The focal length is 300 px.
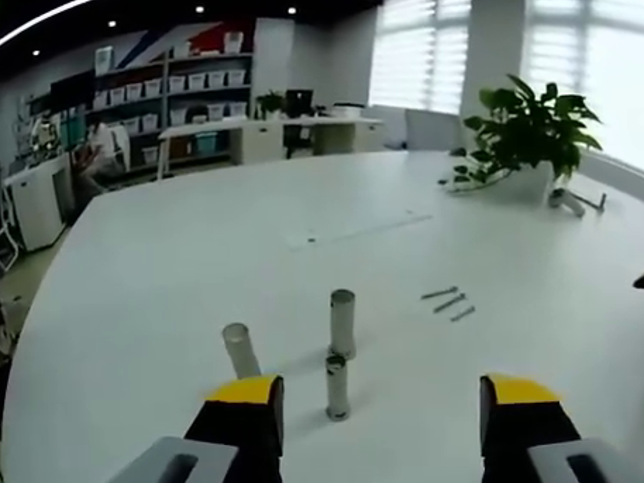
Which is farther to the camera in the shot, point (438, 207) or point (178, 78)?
point (178, 78)

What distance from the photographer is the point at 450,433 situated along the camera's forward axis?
172 mm

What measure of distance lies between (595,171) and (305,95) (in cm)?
320.1

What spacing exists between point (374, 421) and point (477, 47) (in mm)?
3140

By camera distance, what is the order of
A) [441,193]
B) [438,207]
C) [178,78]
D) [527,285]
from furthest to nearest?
1. [178,78]
2. [441,193]
3. [438,207]
4. [527,285]

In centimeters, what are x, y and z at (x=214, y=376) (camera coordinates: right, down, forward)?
(-9.7, 11.4, 22.9)

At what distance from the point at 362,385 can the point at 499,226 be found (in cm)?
45.4

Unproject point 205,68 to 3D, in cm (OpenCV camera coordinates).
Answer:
(-204.4, -278.8, 404.2)

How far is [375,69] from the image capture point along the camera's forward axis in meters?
3.75

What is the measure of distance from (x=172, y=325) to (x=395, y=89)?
396.3 centimetres

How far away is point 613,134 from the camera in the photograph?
128.3cm

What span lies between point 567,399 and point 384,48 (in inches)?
174.22

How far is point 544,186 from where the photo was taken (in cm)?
68.5

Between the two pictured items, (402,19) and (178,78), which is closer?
(402,19)

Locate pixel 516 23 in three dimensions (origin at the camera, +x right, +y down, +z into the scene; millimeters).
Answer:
(1585, -1989, 1682)

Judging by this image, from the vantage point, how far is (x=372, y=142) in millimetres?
3127

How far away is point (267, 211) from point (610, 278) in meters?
0.65

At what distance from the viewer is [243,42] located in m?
4.19

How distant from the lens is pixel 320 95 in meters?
5.19

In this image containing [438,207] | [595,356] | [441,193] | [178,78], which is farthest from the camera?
[178,78]

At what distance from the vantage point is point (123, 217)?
55.7cm

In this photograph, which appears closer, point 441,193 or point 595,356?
point 595,356

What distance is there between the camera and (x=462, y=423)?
17.7 centimetres
